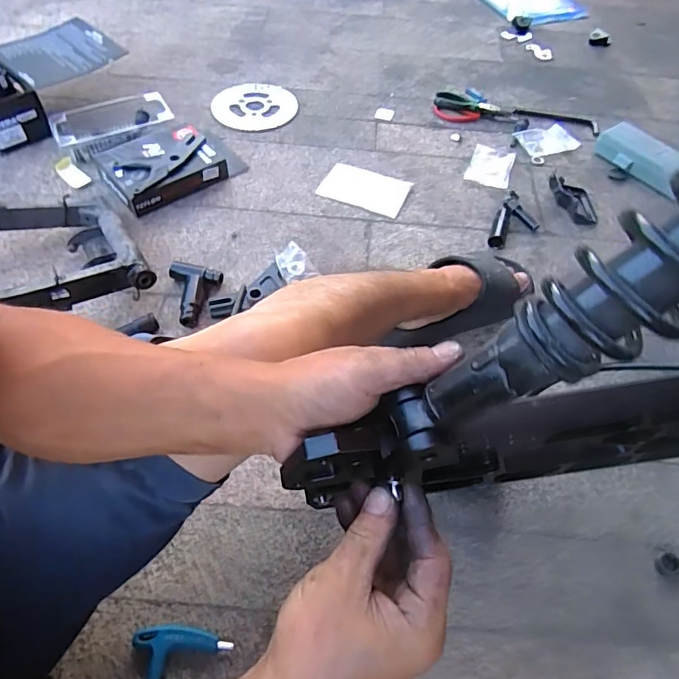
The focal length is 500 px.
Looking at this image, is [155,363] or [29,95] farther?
[29,95]

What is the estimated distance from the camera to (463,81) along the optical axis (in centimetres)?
111.0

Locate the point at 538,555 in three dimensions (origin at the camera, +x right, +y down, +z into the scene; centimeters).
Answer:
(21.6, 23.3, 54.3)

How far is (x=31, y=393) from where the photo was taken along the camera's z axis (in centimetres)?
29.5

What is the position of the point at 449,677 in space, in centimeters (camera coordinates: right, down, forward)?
(10.5, 32.2, 47.9)

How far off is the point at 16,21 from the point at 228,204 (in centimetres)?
81.6

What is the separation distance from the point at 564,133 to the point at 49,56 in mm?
986

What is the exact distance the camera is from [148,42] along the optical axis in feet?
3.73

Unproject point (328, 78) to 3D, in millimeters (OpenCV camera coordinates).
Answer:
(-23, -562, 1082)

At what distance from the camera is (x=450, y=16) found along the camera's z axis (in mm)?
1312

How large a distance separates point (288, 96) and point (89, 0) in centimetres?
59.7

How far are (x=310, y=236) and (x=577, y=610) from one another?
61.1cm

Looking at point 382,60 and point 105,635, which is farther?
point 382,60

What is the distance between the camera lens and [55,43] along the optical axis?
0.93 meters

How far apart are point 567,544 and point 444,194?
23.18 inches

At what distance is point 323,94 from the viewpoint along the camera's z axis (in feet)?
3.46

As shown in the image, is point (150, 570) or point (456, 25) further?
point (456, 25)

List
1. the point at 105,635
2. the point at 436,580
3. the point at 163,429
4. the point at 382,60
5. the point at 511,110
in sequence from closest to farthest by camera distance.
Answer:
the point at 436,580
the point at 163,429
the point at 105,635
the point at 511,110
the point at 382,60

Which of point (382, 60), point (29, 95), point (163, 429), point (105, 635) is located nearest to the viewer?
point (163, 429)

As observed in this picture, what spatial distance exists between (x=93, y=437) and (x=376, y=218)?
0.64m

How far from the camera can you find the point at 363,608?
241 millimetres

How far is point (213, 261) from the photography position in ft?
2.55

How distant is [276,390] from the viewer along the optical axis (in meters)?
0.28
